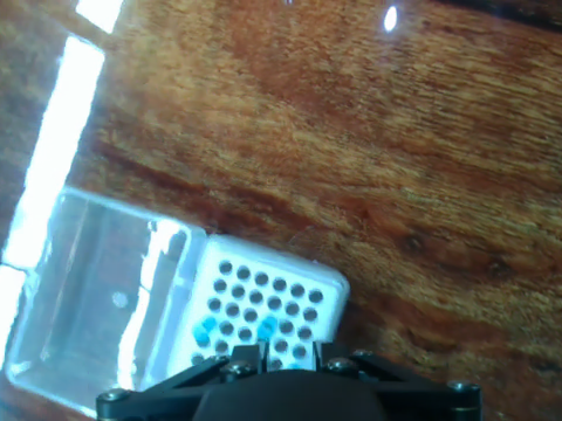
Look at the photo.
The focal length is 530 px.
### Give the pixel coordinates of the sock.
The camera can't see the sock from here.

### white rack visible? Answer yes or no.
Yes.

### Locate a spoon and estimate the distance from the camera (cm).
I don't see a spoon.

